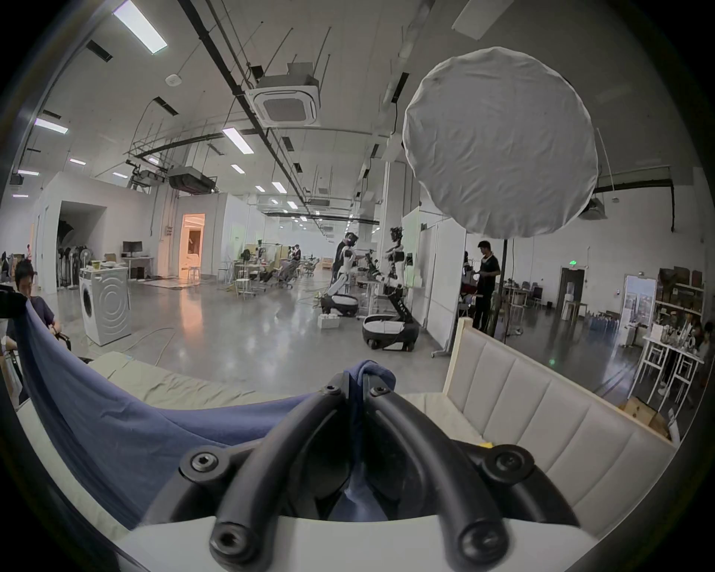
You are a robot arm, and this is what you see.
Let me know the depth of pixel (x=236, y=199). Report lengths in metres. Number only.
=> 6.24
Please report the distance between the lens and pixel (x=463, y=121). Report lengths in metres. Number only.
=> 0.57
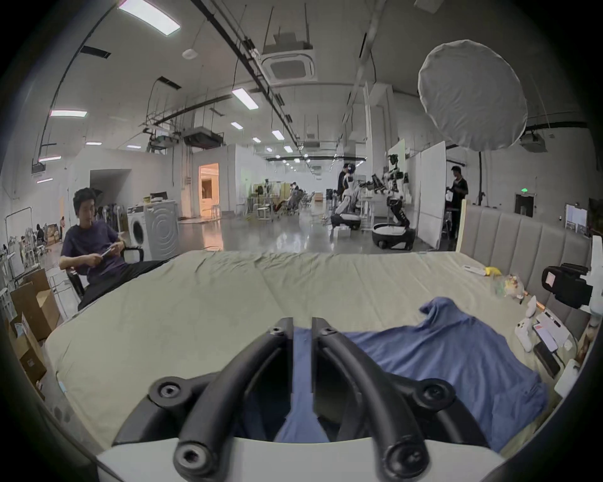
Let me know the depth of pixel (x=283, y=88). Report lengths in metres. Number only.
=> 5.00
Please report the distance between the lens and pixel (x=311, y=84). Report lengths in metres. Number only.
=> 4.71
